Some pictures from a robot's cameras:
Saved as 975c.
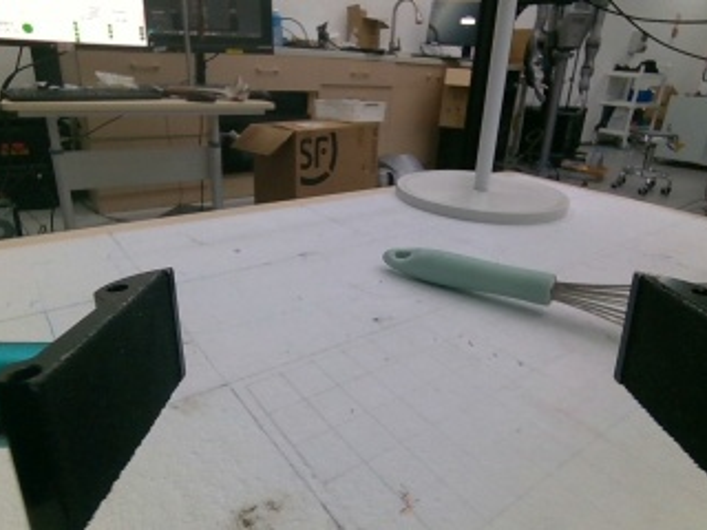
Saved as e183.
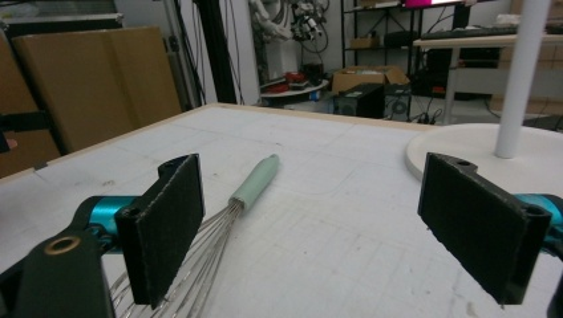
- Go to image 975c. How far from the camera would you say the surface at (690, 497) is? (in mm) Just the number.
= 191
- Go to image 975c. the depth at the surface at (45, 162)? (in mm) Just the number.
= 2296
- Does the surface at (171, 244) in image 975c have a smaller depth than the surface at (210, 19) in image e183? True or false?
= True.
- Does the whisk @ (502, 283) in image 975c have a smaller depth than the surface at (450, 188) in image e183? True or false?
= False.
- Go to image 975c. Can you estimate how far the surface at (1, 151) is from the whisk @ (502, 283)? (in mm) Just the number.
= 2640
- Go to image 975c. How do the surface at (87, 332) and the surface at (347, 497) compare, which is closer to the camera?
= surface at (87, 332)
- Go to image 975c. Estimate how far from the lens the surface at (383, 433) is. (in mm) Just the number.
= 216
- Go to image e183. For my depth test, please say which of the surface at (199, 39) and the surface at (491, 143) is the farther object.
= surface at (199, 39)
